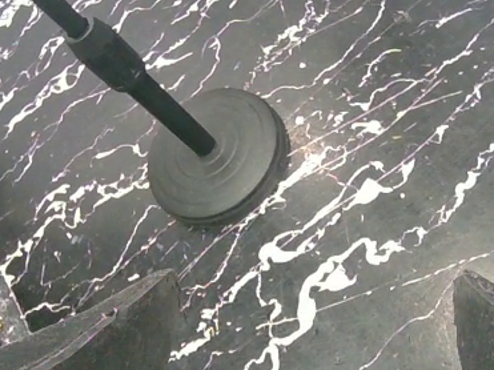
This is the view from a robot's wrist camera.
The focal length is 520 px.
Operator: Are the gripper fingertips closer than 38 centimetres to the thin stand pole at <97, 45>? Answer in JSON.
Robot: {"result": true}
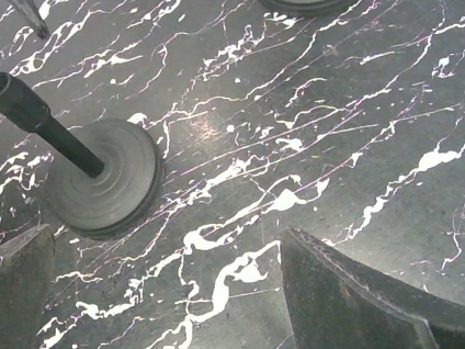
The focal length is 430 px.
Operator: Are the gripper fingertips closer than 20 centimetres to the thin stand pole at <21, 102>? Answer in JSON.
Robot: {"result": true}
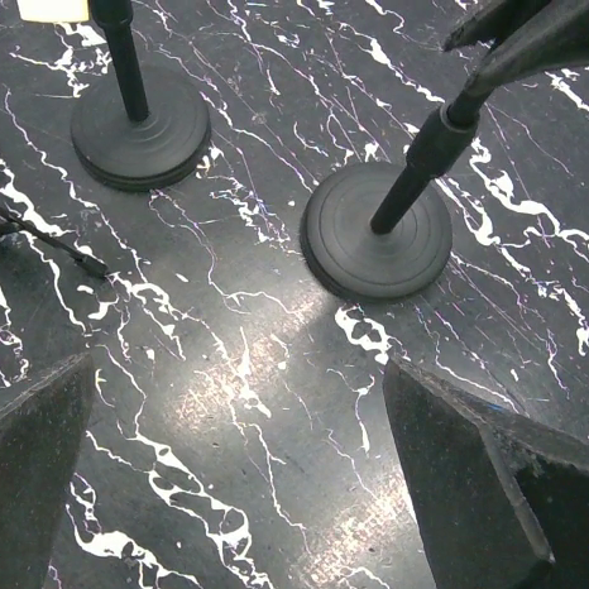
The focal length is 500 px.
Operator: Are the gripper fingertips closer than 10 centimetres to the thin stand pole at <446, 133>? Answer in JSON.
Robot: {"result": false}
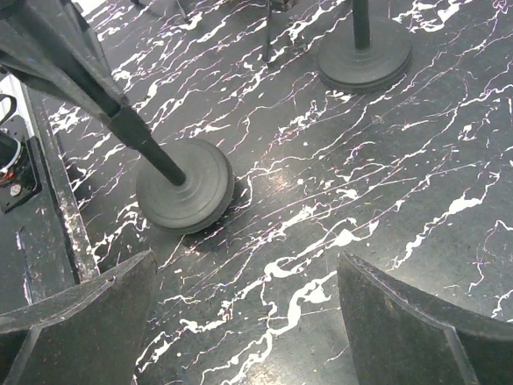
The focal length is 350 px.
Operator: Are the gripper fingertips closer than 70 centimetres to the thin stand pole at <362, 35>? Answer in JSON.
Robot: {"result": true}
